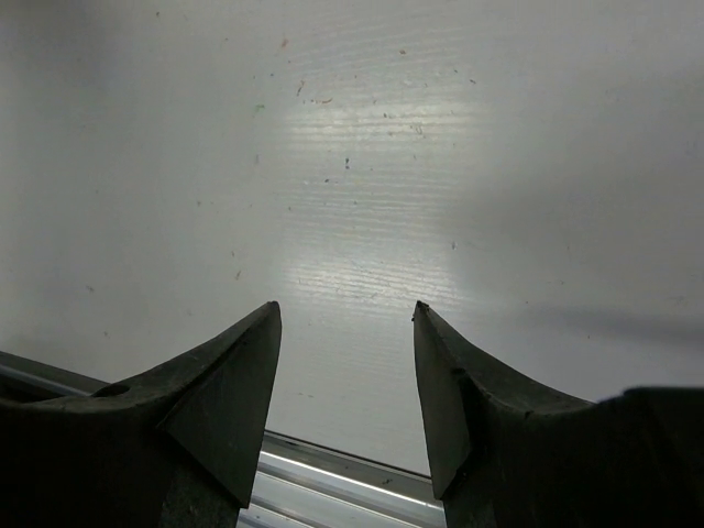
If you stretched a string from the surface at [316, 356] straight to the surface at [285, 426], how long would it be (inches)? 2.4 in
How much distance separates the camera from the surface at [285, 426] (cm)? 29.5 cm
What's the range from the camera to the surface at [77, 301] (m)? 0.374 m
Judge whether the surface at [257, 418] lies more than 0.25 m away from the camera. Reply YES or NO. NO
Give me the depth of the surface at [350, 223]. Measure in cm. 24.7 cm
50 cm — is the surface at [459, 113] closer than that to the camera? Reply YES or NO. YES
